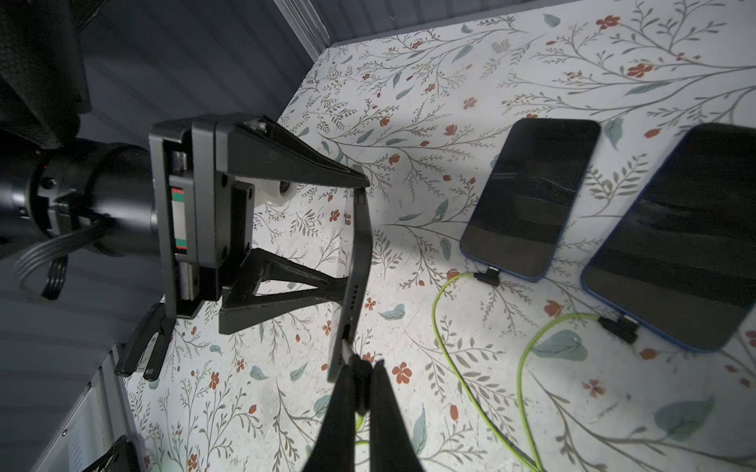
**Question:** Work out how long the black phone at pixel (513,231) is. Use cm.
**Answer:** 14.7 centimetres

